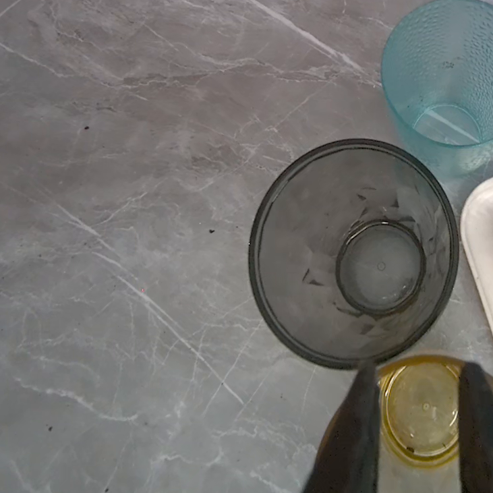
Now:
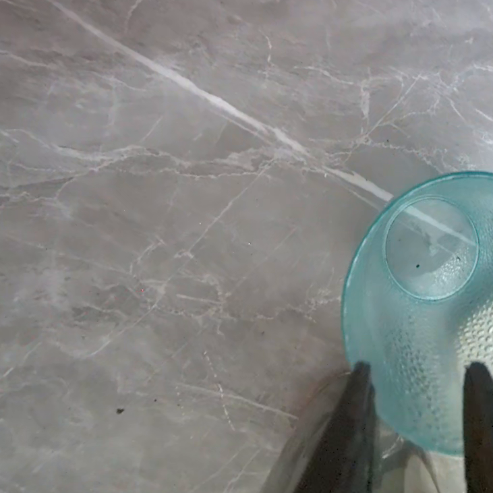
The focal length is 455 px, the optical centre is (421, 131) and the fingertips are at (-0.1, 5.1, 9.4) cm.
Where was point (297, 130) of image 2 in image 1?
[357, 56]
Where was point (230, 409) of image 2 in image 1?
[288, 240]
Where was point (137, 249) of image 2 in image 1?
[240, 122]
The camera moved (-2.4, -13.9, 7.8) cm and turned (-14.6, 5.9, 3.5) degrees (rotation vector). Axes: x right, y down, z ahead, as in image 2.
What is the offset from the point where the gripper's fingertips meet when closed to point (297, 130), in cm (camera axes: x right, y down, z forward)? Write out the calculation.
Match in image 1: (357, 56)
Lens distortion: small
With the camera's turn undone = (357, 56) rotated by (14.6, -5.9, -3.5) degrees = (292, -68)
Shift in y = -68 - 130 = -198 px
Pixels from centre = -68 - 131 = -199 px
Depth = (focal length * move down - pixels from centre * move ahead) / shift = (455 * (-13.9) - (-199) * 7.8) / (-198) = (-6324.5 - (-1552.2)) / (-198) = -4772.3 / (-198) = 24.1 cm
Right of the camera = (x - centre x) * depth / focal length = (297 - 421) * 24.1 / 455 = -6.6 cm
Down from the camera = (y - centre y) * depth / focal length = (130 - 131) * 24.1 / 455 = -0.1 cm
Offset = (right, down, depth) - fingertips = (-6.6, -0.1, 24.1) - (-0.1, 5.1, 9.4) = (-6.5, -5.2, 14.7) cm
Between the fingers? no
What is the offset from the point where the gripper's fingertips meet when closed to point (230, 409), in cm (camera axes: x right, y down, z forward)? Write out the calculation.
Match in image 1: (288, 240)
Lens distortion: small
With the camera's turn undone = (288, 240) rotated by (14.6, -5.9, -3.5) degrees = (244, 133)
Shift in y = 133 - 409 = -276 px
Pixels from centre = 133 - 131 = 2 px
Depth = (focal length * move down - pixels from centre * move ahead) / shift = (455 * (-13.9) - 2 * 7.8) / (-276) = (-6324.5 - 15.6) / (-276) = -6340.1 / (-276) = 23.0 cm
Right of the camera ~ -9.7 cm
Down from the camera ~ 13.2 cm
Offset = (right, down, depth) - fingertips = (-9.7, 13.2, 23.0) - (-0.1, 5.1, 9.4) = (-9.6, 8.1, 13.6) cm
Between the fingers? no
